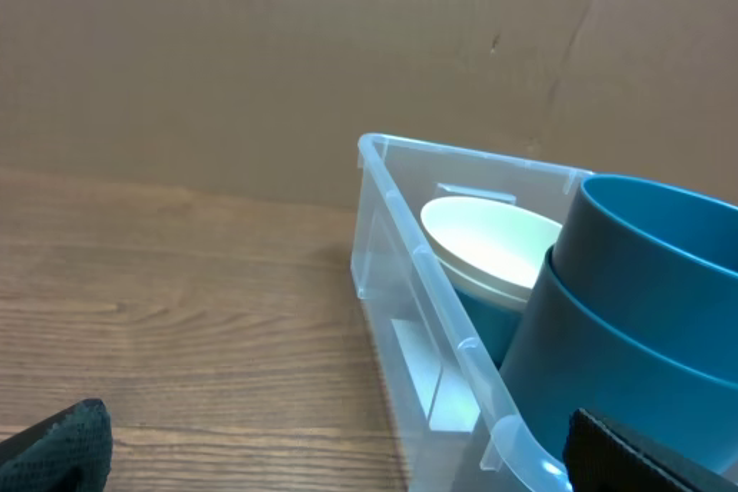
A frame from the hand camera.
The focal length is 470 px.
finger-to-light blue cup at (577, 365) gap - 10.9 cm
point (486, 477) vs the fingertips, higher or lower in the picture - lower
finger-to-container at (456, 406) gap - 14.5 cm
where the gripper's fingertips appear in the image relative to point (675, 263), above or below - below
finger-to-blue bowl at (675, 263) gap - 10.9 cm
